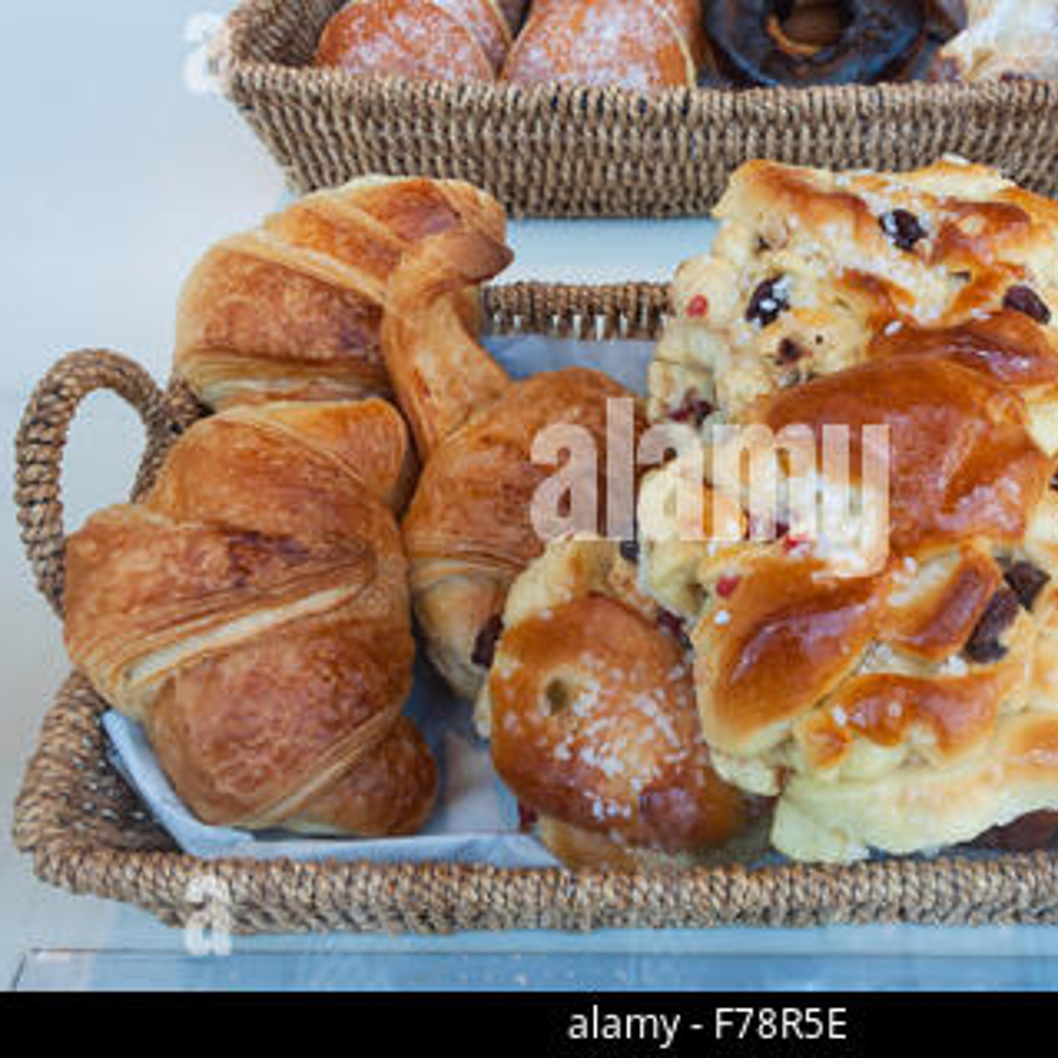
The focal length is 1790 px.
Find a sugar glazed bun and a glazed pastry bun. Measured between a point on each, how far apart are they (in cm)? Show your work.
Sugar glazed bun: pixel (926, 638), depth ≈ 49.7 cm
Glazed pastry bun: pixel (605, 721), depth ≈ 55.5 cm
Offset in the image plane ≈ 9.7 cm
Depth offset = 55.5 - 49.7 = 5.8 cm
Total distance = sqrt(offset in the image plane^2 + depth offset^2) = sqrt(9.7^2 + 5.8^2) = 11.3 cm
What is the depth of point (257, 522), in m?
0.59
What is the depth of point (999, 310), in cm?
55.0
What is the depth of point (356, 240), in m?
0.68
